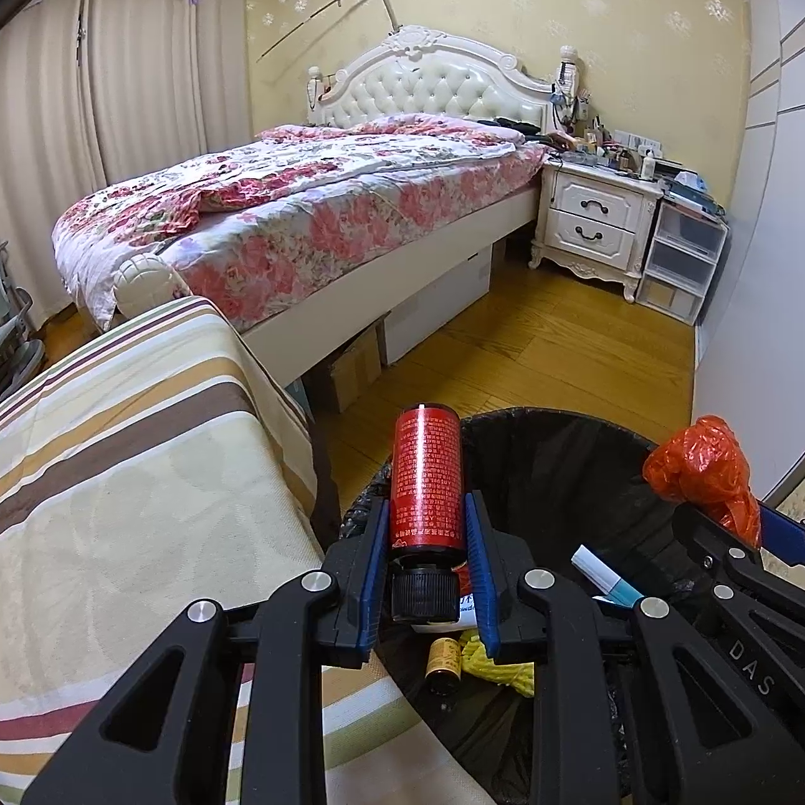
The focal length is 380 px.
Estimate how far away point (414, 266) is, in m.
1.004
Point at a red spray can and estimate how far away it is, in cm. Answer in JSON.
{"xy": [426, 477], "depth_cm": 11.5}
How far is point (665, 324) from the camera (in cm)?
144.8
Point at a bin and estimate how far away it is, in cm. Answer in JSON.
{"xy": [561, 483], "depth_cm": 29.6}
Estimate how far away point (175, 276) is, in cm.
45.1
